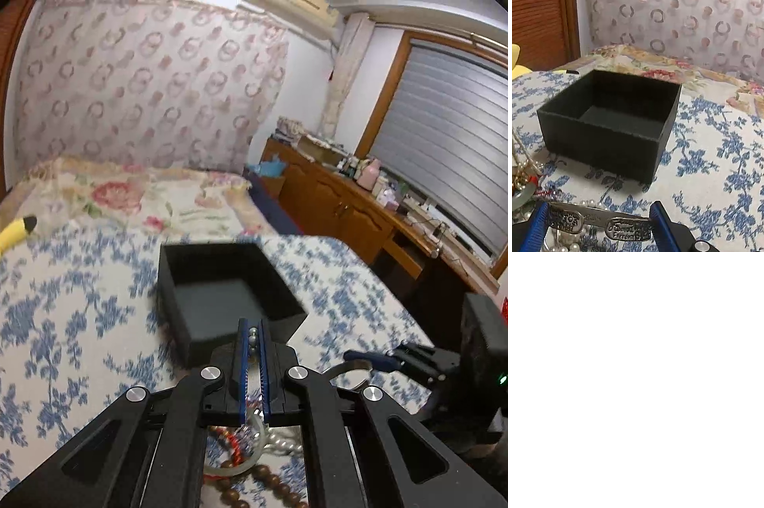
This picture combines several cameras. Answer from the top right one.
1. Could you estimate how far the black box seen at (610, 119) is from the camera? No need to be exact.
0.28 m
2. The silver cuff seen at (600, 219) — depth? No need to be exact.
0.12 m
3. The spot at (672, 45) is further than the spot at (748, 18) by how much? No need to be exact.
0.43 m
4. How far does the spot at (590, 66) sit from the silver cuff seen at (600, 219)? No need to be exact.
1.14 m
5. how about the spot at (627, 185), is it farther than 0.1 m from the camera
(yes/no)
yes
